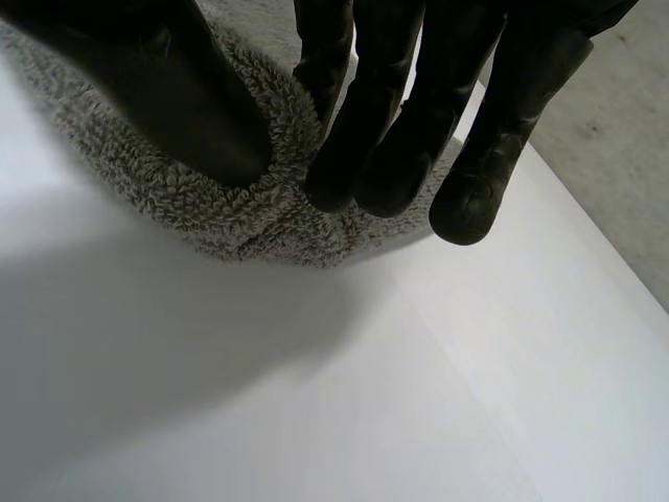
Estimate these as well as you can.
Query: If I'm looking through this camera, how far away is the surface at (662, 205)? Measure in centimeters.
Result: 56.6
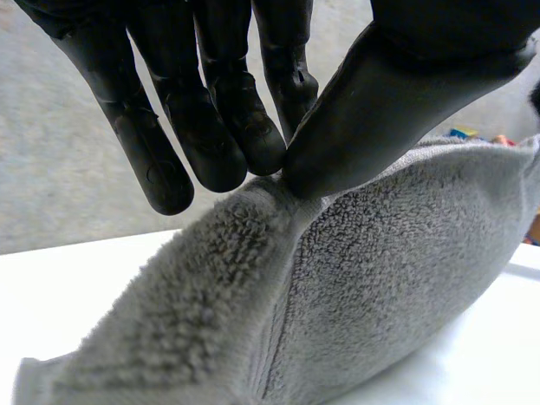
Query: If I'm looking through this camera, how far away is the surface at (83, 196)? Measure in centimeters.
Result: 66.0
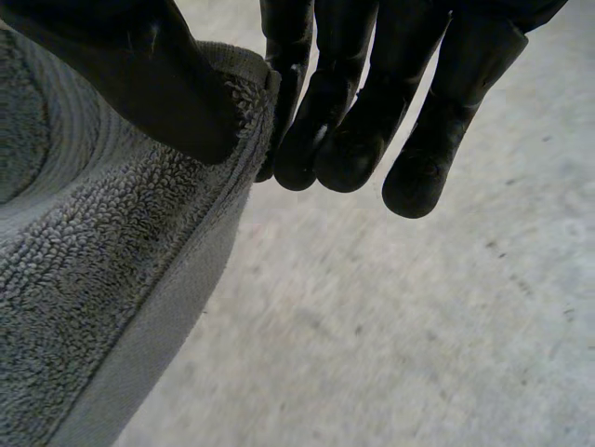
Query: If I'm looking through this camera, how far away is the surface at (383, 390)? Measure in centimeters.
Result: 51.8
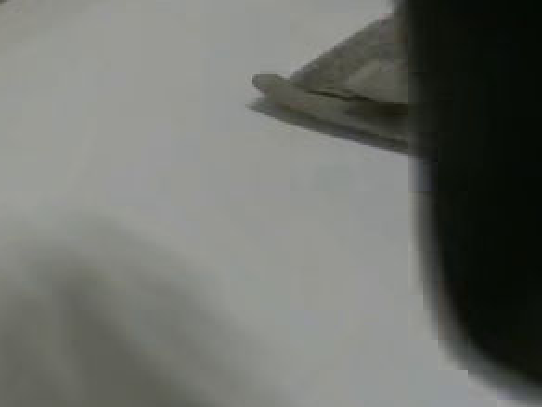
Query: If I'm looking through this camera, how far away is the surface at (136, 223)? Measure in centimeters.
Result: 32.0
